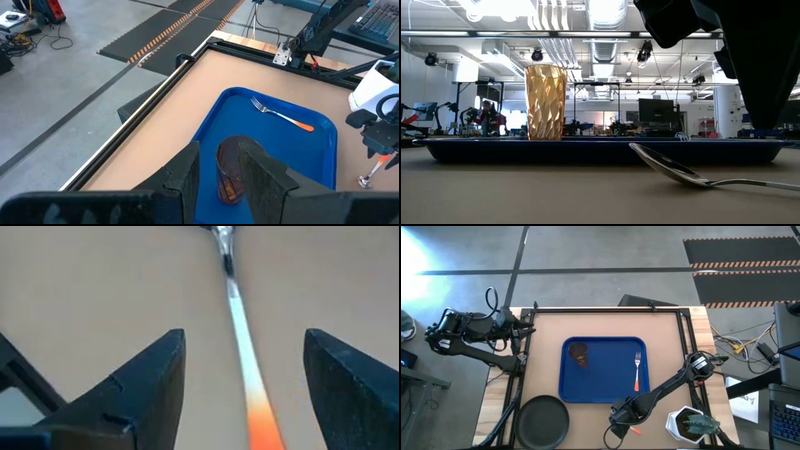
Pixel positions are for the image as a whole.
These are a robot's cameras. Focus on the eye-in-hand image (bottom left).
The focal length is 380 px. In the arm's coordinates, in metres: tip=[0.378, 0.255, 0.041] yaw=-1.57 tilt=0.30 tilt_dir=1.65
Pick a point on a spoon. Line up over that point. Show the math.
Spoon: at (222, 229)
Going straight down, the gripper lands at: (285, 280)
Gap right in the picture ≈ -0.026 m
Gap up in the picture ≈ 0.022 m
Picture right, in the arm's axes = (cos(yaw), sin(yaw)) = (cos(-1.57), sin(-1.57)) = (0.001, -1.000)
Picture up, in the arm's axes = (-sin(yaw), cos(yaw)) = (1.000, 0.001)
Move = gap right × picture right + gap up × picture up = -0.026 × (0.001, -1.000) + 0.022 × (1.000, 0.001) = (0.022, 0.026) m
New position = tip + move = (0.378, 0.255) + (0.022, 0.026) = (0.400, 0.281) m
Distance to move = √(0.022² + 0.026²) = 0.034 m
Lined up before moving (within 0.02 m)? 0.034 ≥ 0.02, so no
